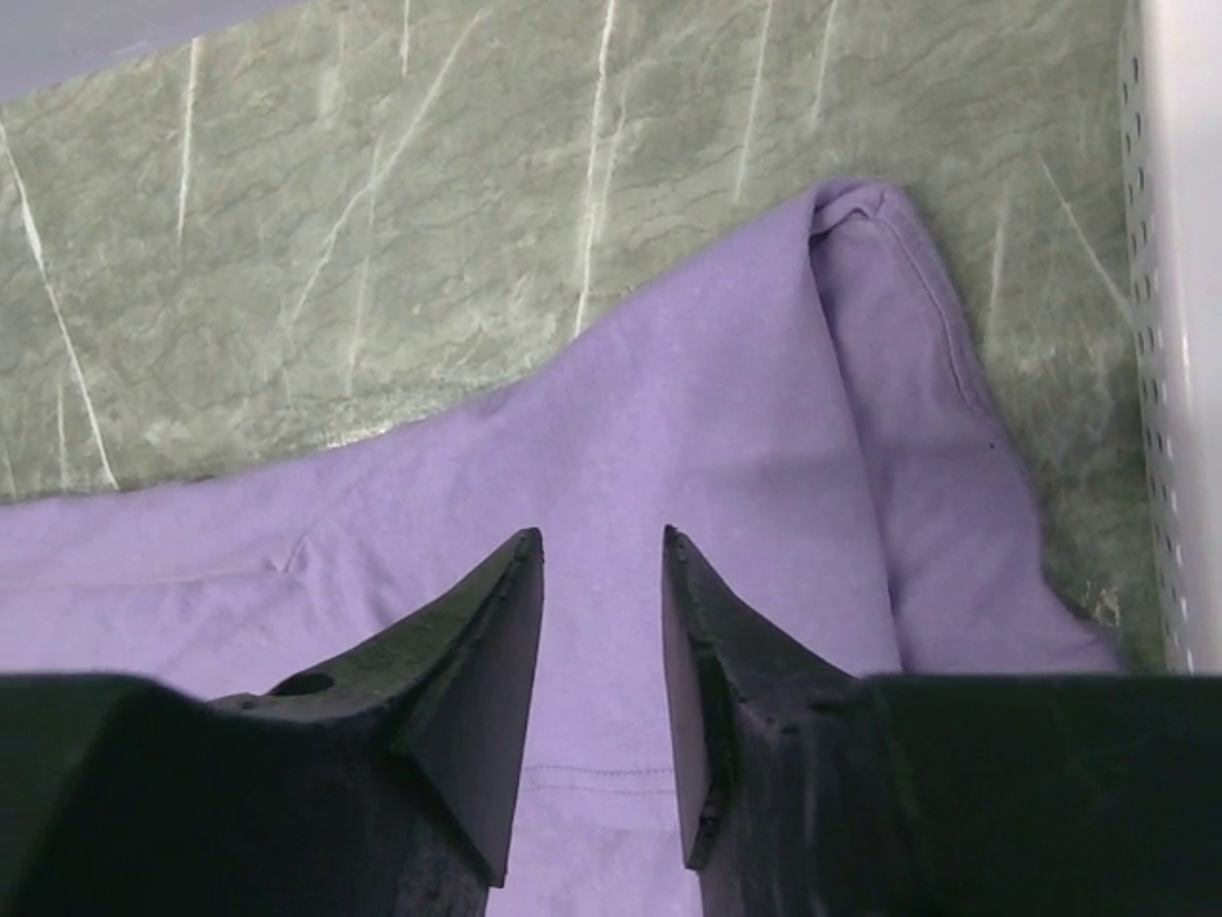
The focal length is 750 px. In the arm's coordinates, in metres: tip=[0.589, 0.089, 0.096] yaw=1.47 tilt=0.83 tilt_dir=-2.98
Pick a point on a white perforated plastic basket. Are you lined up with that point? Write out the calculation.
White perforated plastic basket: pixel (1173, 37)
Where the gripper would land if lowered vertically: (673, 503)
Error right in the image ≈ 0.090 m
Error up in the image ≈ 0.081 m
Image right, in the arm's axes = (cos(yaw), sin(yaw)) = (cos(1.47), sin(1.47)) = (0.101, 0.995)
Image up, in the arm's axes = (-sin(yaw), cos(yaw)) = (-0.995, 0.101)
Move = error right × image right + error up × image up = 0.090 × (0.101, 0.995) + 0.081 × (-0.995, 0.101) = (-0.072, 0.098) m
Target = tip + move = (0.589, 0.089) + (-0.072, 0.098) = (0.517, 0.187) m
Distance to move = √((-0.072)² + 0.098²) = 0.122 m
Lined up (within 0.02 m)? 0.122 ≥ 0.02, so no
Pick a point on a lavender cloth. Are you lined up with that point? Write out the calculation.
Lavender cloth: pixel (783, 402)
Where the gripper would land if lowered vertically: (673, 503)
Error right in the image ≈ 0.030 m
Error up in the image ≈ 0.028 m
Image right, in the arm's axes = (cos(yaw), sin(yaw)) = (cos(1.47), sin(1.47)) = (0.101, 0.995)
Image up, in the arm's axes = (-sin(yaw), cos(yaw)) = (-0.995, 0.101)
Move = error right × image right + error up × image up = 0.030 × (0.101, 0.995) + 0.028 × (-0.995, 0.101) = (-0.025, 0.033) m
Target = tip + move = (0.589, 0.089) + (-0.025, 0.033) = (0.564, 0.122) m
Distance to move = √((-0.025)² + 0.033²) = 0.041 m
Lined up (within 0.02 m)? 0.041 ≥ 0.02, so no
